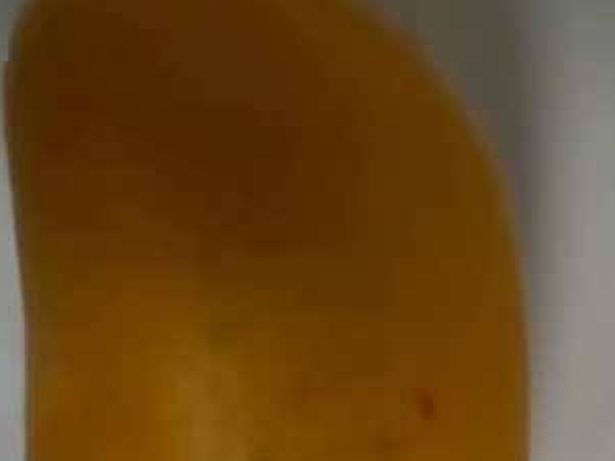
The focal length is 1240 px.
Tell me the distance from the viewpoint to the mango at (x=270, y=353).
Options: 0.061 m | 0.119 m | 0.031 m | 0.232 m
0.119 m
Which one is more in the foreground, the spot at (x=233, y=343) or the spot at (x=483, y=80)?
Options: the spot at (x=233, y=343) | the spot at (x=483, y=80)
the spot at (x=233, y=343)
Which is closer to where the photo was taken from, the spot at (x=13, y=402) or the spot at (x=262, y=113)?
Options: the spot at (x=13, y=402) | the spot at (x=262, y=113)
the spot at (x=262, y=113)
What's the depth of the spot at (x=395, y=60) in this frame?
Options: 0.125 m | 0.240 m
0.125 m
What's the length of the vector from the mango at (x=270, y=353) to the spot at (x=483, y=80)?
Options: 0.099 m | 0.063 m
0.063 m
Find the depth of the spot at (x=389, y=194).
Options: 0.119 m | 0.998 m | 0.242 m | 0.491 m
0.119 m
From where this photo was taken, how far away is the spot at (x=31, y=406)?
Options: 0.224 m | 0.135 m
0.135 m
